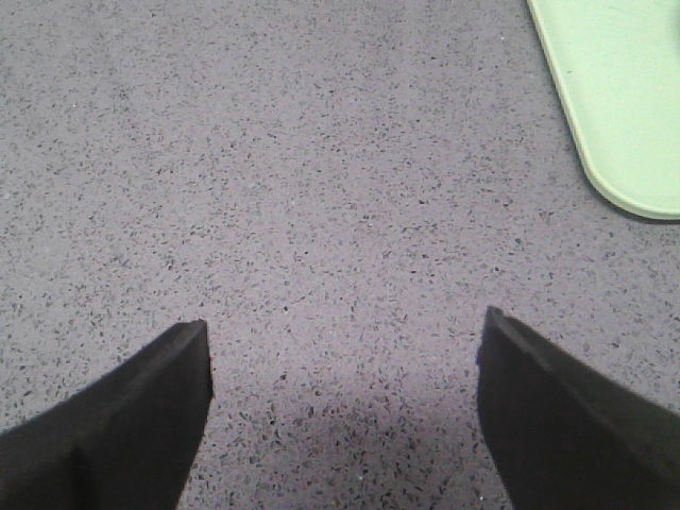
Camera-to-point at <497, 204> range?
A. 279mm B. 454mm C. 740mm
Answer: A
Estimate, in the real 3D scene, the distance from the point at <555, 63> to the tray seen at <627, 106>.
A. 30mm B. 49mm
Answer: B
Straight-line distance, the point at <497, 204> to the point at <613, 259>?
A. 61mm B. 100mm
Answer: A
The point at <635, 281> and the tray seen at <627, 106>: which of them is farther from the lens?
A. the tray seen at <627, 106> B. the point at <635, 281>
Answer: A
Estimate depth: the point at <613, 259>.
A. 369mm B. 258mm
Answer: B
